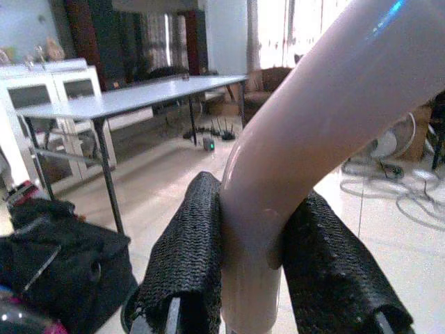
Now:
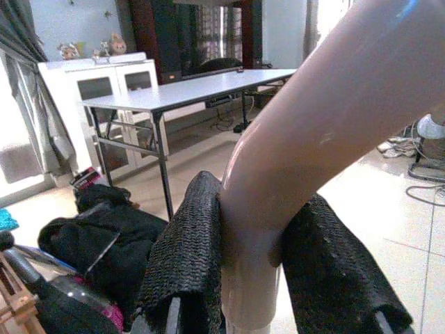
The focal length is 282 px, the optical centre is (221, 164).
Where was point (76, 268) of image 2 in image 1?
[10, 287]
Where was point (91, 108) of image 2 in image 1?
[26, 117]
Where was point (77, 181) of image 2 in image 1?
[12, 196]
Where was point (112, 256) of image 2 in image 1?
[53, 271]
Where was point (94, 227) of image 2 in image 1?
[32, 244]
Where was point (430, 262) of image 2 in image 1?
hidden
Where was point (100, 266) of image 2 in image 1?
[39, 283]
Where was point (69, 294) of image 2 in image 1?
[4, 317]
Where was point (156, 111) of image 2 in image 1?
[98, 119]
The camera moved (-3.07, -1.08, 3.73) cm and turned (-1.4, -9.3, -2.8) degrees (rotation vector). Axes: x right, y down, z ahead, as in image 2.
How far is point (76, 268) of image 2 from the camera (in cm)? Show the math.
In image 1: (10, 287)
Lens distortion: small
Corrected for the turn = (10, 287) rotated by (1.4, 9.3, 2.8) degrees = (71, 259)
Disparity in y = 259 - 268 = -9 px, too small to triangulate
Depth ~ 85.7 cm
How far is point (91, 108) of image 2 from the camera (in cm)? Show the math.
In image 1: (26, 117)
Lens distortion: small
Corrected for the turn = (26, 117) rotated by (1.4, 9.3, 2.8) degrees = (89, 107)
Disparity in x = 89 - 91 = -2 px, too small to triangulate
Depth ~ 146.3 cm
